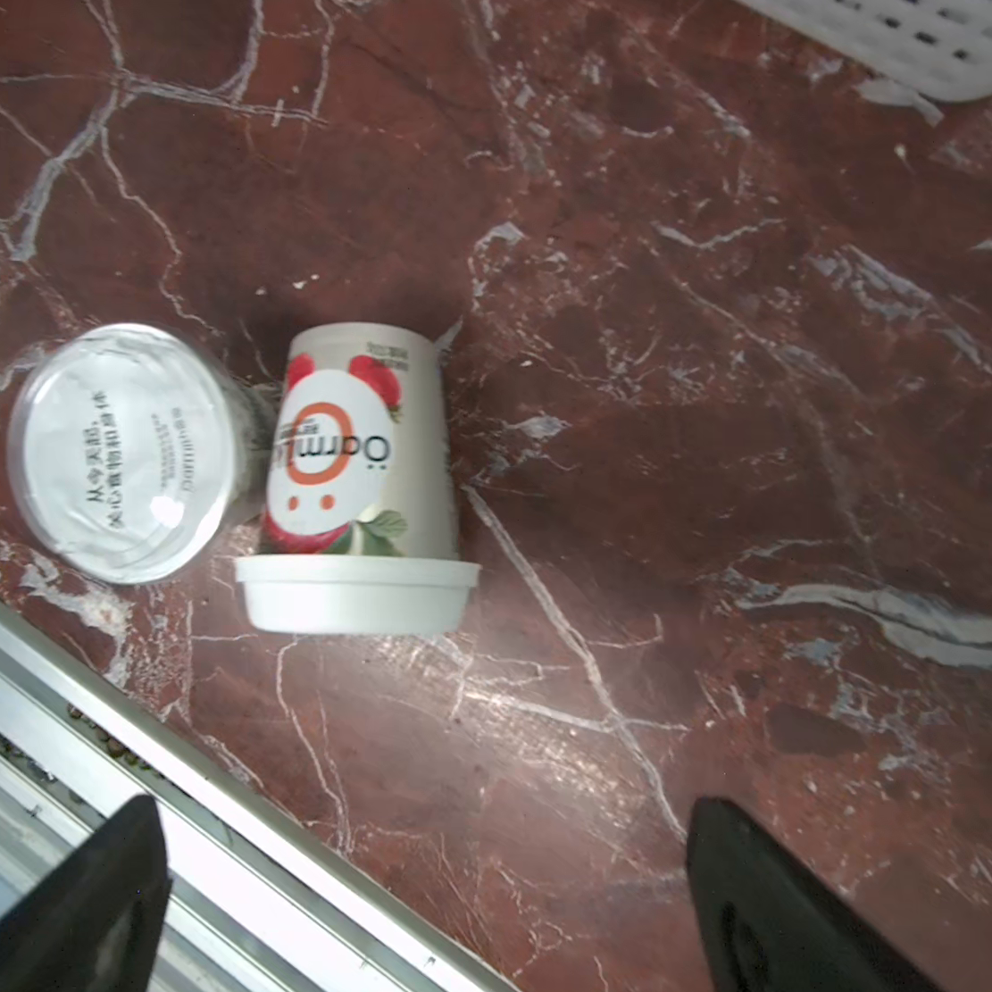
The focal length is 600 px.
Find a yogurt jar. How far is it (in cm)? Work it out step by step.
Pixel: (136, 431)
Edge pixels: (29, 525), (230, 378)
Span in pixels = √((230 − 29)² + (525 − 378)²) = 249 px
Physical span ≈ 7.6 cm
Distance = focal length × physical span ÷ span in pixels = 600 × 7.6 ÷ 249 = 18.3 cm
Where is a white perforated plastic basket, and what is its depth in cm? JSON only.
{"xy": [963, 29], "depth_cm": 14.2}
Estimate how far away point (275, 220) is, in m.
0.226
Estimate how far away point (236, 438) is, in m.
0.172
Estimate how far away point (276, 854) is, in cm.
23.6
